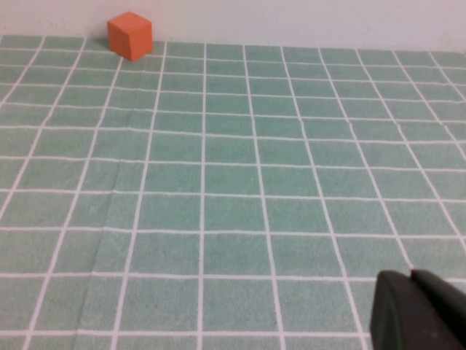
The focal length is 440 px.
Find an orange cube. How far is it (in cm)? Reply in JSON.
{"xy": [129, 30], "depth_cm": 49.3}
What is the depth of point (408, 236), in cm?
34.0
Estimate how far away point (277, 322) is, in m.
0.272
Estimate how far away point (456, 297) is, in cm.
9.6
